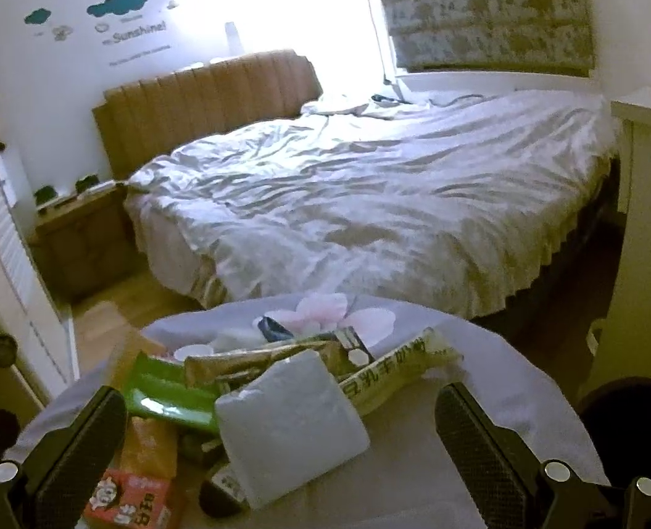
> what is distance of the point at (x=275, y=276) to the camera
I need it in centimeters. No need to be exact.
69 centimeters
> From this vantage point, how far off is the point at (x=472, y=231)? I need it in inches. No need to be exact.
28 inches
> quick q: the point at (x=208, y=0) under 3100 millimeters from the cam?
yep
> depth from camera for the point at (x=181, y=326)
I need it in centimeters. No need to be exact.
45 centimeters
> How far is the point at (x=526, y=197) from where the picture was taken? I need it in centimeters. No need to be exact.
84 centimeters
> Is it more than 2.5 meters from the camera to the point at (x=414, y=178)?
nope
